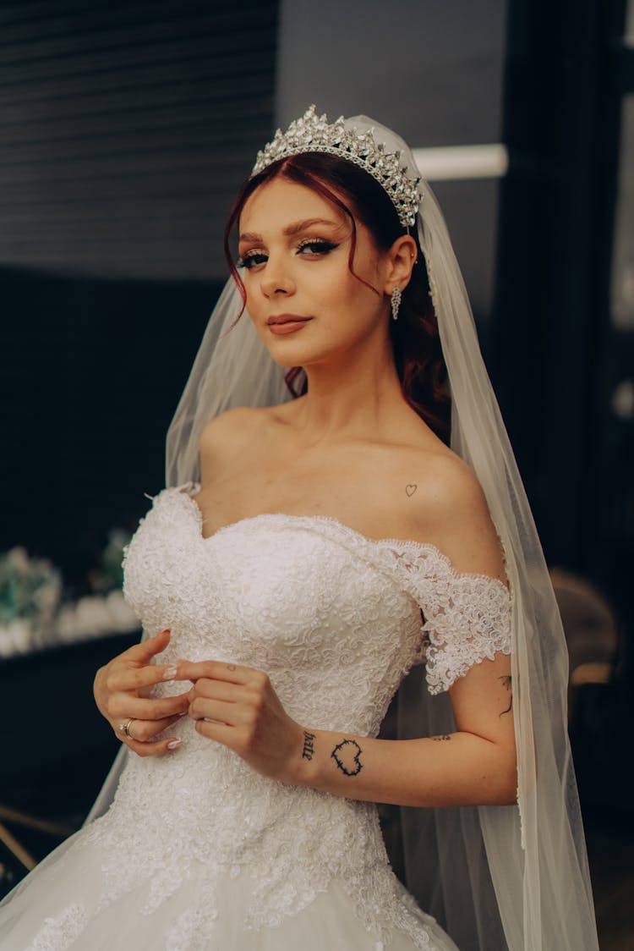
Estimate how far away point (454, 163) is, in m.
3.789
